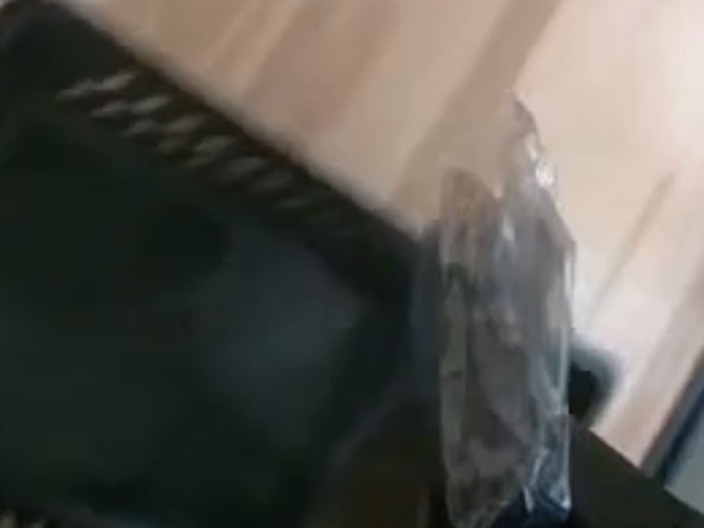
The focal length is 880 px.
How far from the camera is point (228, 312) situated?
0.217m

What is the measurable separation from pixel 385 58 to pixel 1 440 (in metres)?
0.127

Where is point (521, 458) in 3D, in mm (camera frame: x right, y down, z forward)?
(15, 17, 77)

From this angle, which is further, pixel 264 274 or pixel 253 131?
pixel 264 274

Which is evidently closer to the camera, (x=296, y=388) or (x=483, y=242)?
(x=483, y=242)

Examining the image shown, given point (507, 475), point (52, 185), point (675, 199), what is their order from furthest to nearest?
point (675, 199) → point (52, 185) → point (507, 475)

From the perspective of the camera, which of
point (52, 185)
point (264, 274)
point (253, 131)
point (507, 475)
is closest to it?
point (507, 475)

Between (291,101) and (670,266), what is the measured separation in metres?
0.145

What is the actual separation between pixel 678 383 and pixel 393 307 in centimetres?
12.6

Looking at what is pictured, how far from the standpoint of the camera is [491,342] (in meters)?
0.082

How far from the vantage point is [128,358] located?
0.684ft

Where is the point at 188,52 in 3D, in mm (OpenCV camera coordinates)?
(-36, -47, 197)

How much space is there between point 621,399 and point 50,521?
0.597 feet

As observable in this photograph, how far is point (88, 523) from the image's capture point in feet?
0.698

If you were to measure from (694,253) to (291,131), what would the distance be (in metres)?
0.151

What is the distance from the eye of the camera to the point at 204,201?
0.205 m

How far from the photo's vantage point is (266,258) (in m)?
0.218

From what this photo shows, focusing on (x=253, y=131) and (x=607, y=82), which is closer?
(x=253, y=131)

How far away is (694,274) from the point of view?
11.41 inches

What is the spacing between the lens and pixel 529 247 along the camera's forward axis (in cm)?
8.5

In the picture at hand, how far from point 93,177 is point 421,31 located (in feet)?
0.288

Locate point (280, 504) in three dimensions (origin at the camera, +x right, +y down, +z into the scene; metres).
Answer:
(-0.019, 0.065, 0.237)

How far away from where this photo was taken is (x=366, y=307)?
234 millimetres
